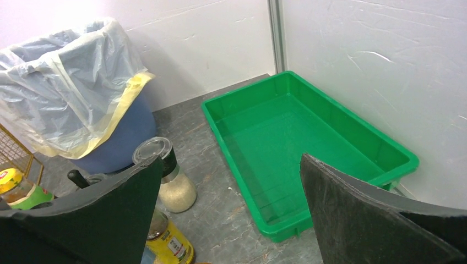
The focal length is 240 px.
Input: Which way must the camera pan, right or left, for the yellow bottle cap at 10,175 to leave the frame without ever passing the middle? Answer in JSON.
Output: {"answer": "right"}
Input: To push the yellow bottle cap at 10,175 away from the small bottle at 177,191, should I put my hand on the left or right side of the yellow bottle cap at 10,175, as seen from the camera? Answer in JSON.
Output: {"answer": "right"}
